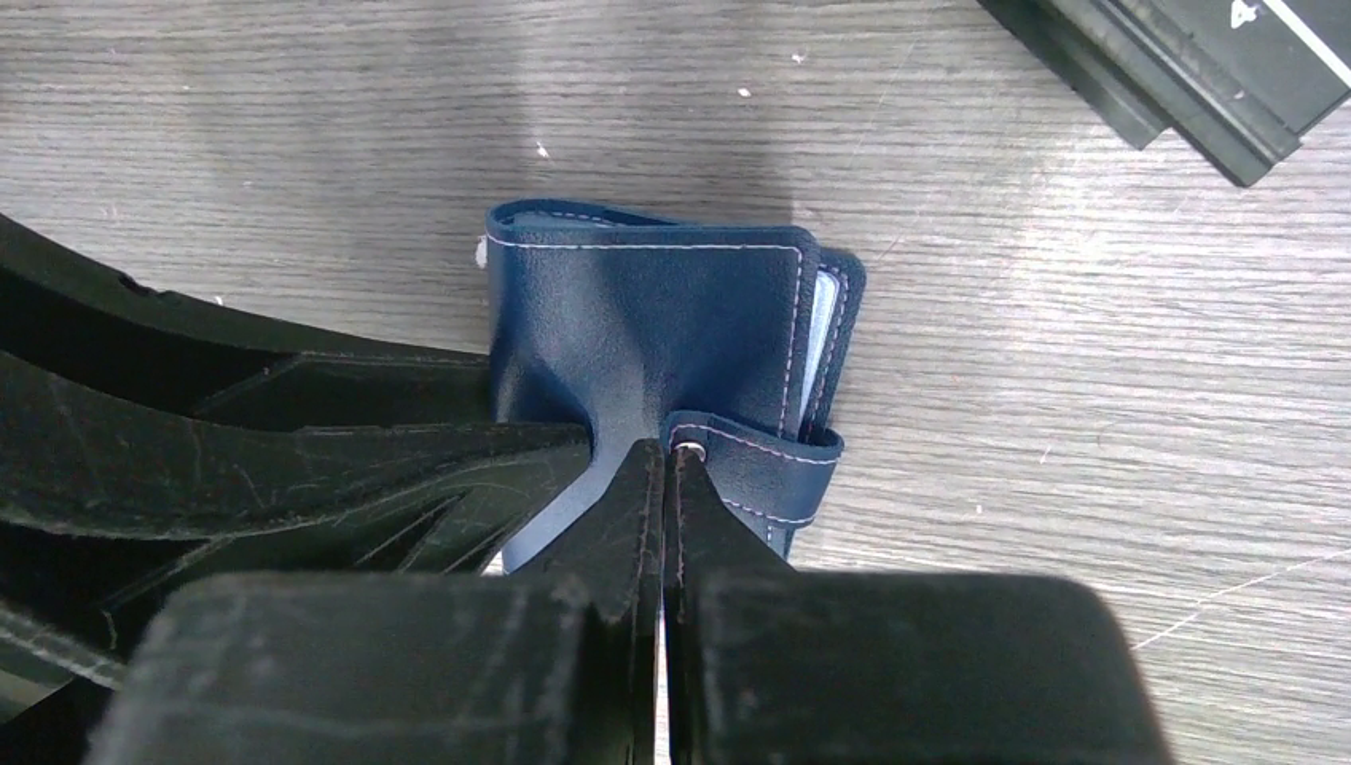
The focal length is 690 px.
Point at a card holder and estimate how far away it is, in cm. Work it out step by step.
Position in the image: (673, 325)
Opposite edges: (493, 385), (838, 373)
Size in pixels = √((838 - 493)² + (385 - 373)²) = 345 px
Actual size ≈ 7.7 cm
Depth = focal length × actual size / size in pixels = 690 × 7.7 / 345 = 15.4 cm
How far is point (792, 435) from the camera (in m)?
0.149
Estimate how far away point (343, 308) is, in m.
0.178
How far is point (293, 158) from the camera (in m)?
0.161
